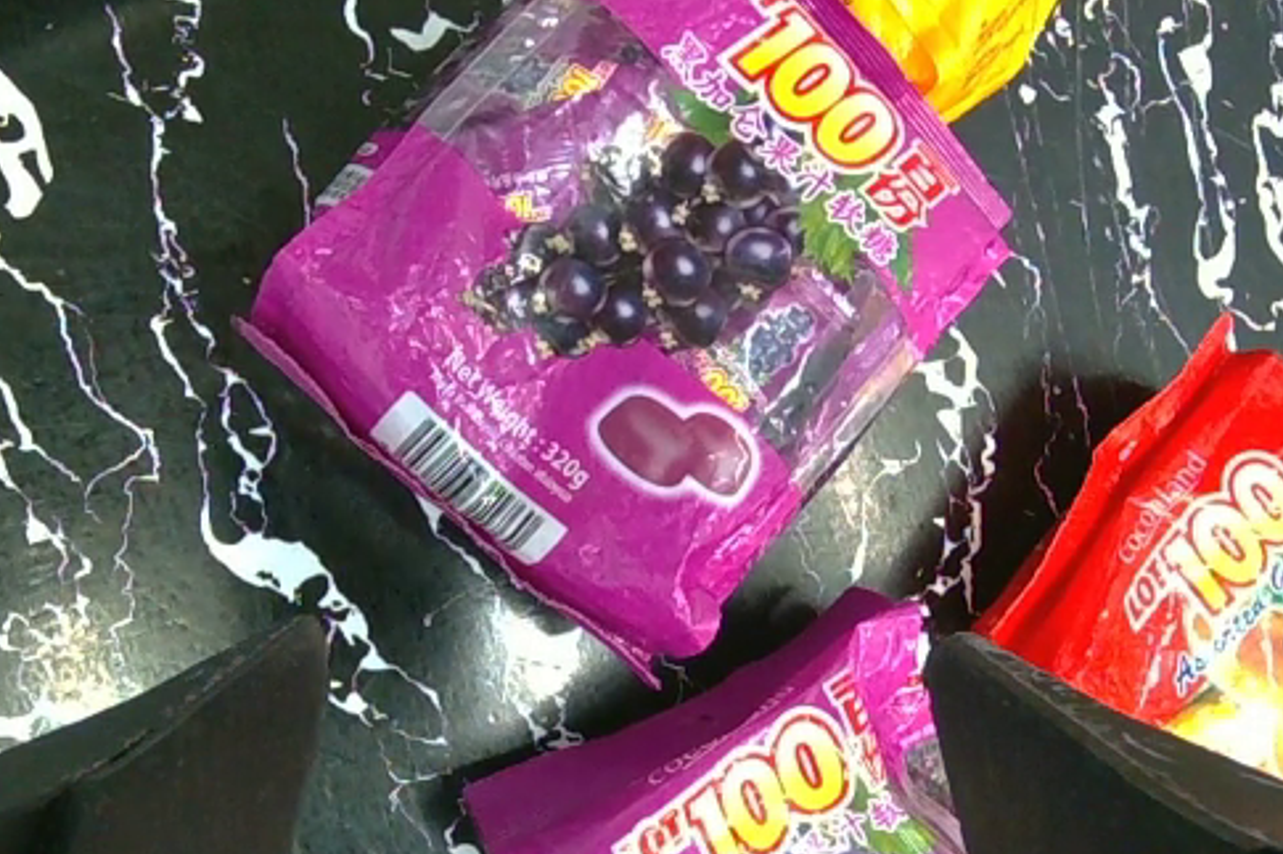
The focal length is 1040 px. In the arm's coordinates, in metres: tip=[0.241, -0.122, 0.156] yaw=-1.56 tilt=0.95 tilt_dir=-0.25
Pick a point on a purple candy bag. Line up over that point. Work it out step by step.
Purple candy bag: at (670, 236)
Where the gripper would land: (460, 597)
Error right in the picture ≈ 0.035 m
Error up in the picture ≈ 0.086 m
Picture right, in the arm's axes = (cos(yaw), sin(yaw)) = (cos(-1.56), sin(-1.56)) = (0.011, -1.000)
Picture up, in the arm's axes = (-sin(yaw), cos(yaw)) = (1.000, 0.011)
Move = error right · picture right + error up · picture up = 0.035 · (0.011, -1.000) + 0.086 · (1.000, 0.011) = (0.086, -0.034) m
New position = tip + move = (0.241, -0.122) + (0.086, -0.034) = (0.327, -0.156) m
Distance to move = √(0.086² + (-0.034)²) = 0.092 m
Lined up before the move (within 0.02 m)? 0.092 ≥ 0.02, so no
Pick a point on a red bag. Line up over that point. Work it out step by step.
Red bag: at (1239, 588)
Where the gripper would land: (460, 597)
Error right in the picture ≈ 0.229 m
Error up in the picture ≈ 0.005 m
Picture right, in the arm's axes = (cos(yaw), sin(yaw)) = (cos(-1.56), sin(-1.56)) = (0.011, -1.000)
Picture up, in the arm's axes = (-sin(yaw), cos(yaw)) = (1.000, 0.011)
Move = error right · picture right + error up · picture up = 0.229 · (0.011, -1.000) + 0.005 · (1.000, 0.011) = (0.008, -0.229) m
New position = tip + move = (0.241, -0.122) + (0.008, -0.229) = (0.249, -0.351) m
Distance to move = √(0.008² + (-0.229)²) = 0.229 m
Lined up before the move (within 0.02 m)? 0.229 ≥ 0.02, so no
